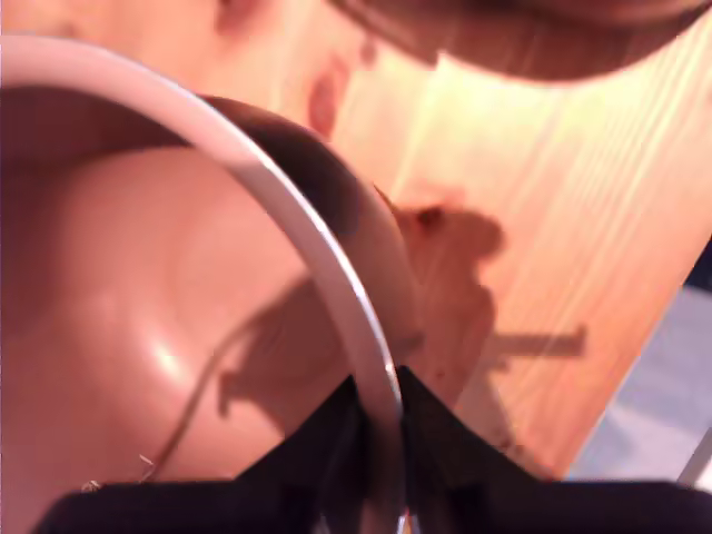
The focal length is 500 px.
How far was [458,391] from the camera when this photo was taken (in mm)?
356

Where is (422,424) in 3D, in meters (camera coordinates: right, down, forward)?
(0.012, 0.031, 0.097)

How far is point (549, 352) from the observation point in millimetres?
333

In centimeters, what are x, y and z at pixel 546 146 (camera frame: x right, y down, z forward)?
(11.2, -7.1, 30.2)

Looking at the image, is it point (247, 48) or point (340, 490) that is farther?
point (247, 48)

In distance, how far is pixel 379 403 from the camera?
10.7cm

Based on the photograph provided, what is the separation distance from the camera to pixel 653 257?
302 millimetres

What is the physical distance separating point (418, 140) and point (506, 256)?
0.306 feet

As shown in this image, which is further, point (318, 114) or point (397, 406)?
point (318, 114)

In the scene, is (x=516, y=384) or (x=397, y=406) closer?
(x=397, y=406)

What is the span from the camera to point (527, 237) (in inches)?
12.53

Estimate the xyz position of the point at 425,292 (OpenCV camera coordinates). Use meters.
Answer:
(0.045, 0.018, 0.344)

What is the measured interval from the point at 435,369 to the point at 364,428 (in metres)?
0.255

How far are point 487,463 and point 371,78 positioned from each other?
0.278m

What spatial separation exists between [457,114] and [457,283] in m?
0.109

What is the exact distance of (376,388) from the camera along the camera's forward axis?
10.7 cm

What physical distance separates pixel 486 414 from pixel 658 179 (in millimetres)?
186

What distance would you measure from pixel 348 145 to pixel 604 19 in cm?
16.1

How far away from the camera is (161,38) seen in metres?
0.344

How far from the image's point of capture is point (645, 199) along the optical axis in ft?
0.970

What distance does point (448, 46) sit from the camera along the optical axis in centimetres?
30.0
